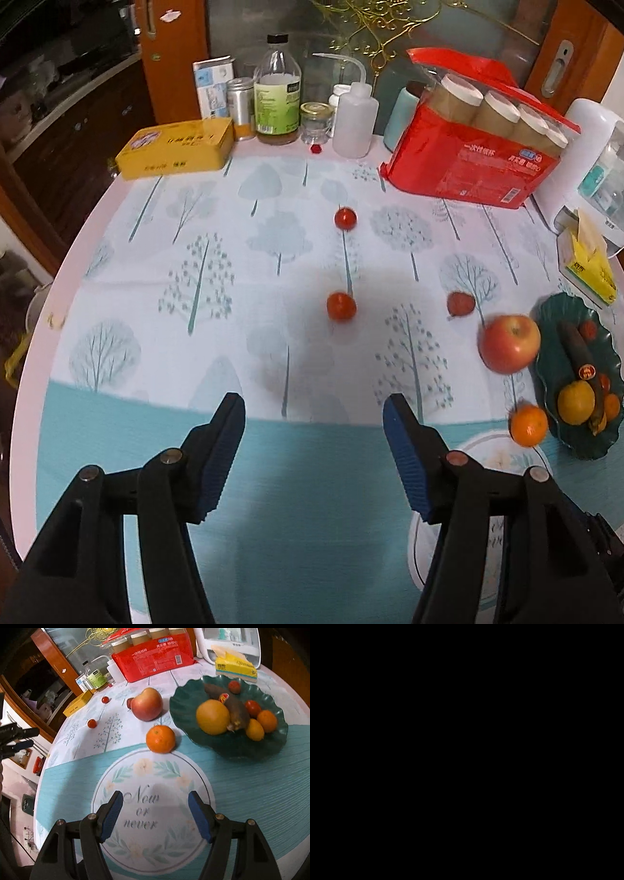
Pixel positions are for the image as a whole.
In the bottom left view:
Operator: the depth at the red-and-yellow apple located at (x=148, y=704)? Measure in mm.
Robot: Looks like 196 mm.
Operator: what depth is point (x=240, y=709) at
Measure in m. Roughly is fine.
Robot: Looks like 0.13 m.
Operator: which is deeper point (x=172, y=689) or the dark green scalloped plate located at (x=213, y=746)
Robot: That's point (x=172, y=689).
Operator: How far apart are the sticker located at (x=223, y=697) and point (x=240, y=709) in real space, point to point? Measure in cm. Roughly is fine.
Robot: It comes to 4 cm.
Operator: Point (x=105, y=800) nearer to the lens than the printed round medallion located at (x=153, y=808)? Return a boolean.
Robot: false
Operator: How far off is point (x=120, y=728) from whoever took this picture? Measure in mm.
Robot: Maybe 260 mm.
